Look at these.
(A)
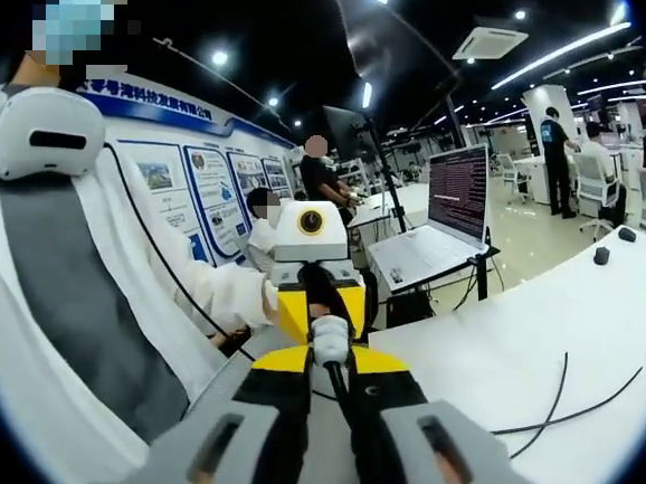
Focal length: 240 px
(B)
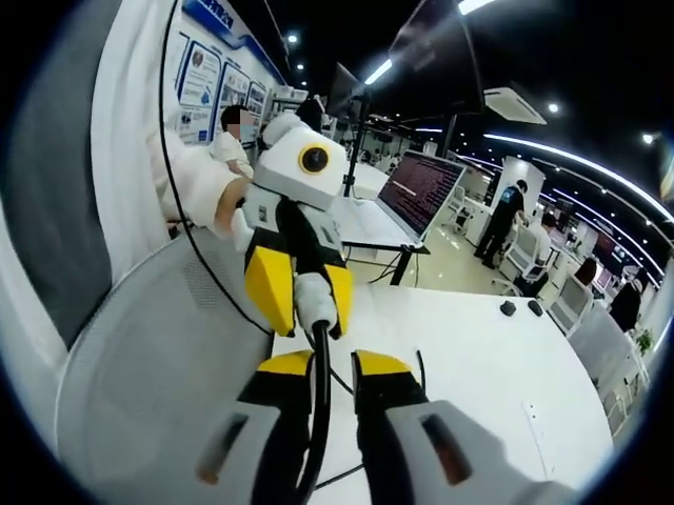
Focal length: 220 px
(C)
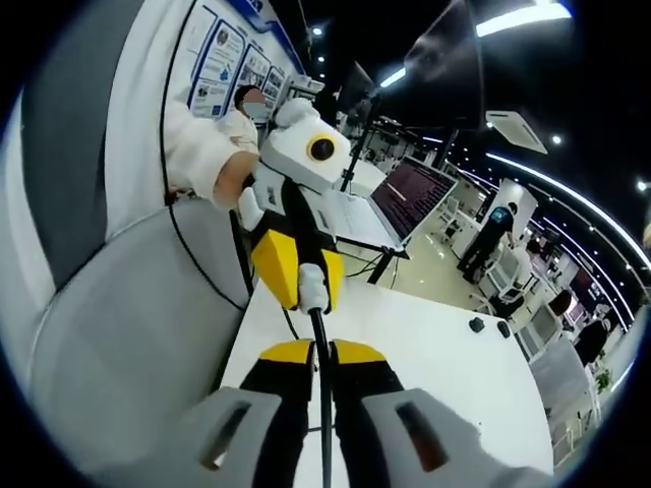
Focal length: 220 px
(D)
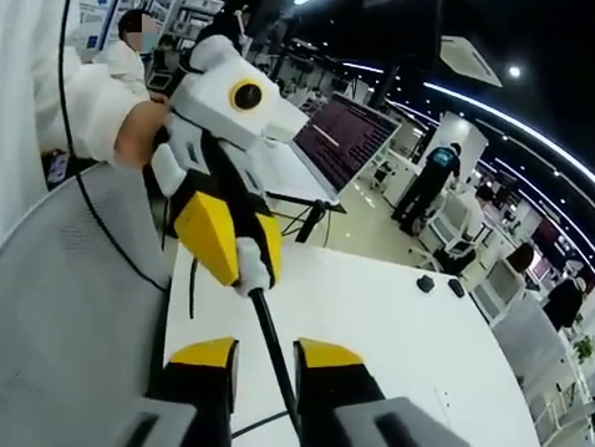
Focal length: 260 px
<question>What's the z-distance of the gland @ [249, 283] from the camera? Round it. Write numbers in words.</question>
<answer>Thirteen centimetres</answer>
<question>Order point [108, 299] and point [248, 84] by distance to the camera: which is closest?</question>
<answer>Point [248, 84]</answer>
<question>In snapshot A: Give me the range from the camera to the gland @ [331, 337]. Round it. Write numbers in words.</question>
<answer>Twelve centimetres</answer>
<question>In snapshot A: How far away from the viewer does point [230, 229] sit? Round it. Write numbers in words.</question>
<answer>Two hundred nineteen centimetres</answer>
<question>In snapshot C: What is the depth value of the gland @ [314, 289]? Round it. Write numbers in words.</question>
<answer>Thirteen centimetres</answer>
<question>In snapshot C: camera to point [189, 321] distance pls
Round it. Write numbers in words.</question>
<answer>Twenty-six centimetres</answer>
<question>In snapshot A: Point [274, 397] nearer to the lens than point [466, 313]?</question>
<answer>Yes</answer>
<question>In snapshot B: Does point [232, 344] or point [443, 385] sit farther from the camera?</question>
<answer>Point [443, 385]</answer>
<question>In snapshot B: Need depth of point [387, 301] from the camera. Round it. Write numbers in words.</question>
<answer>Fifty-seven centimetres</answer>
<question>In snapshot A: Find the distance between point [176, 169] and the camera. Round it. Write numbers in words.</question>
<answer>One hundred sixty-seven centimetres</answer>
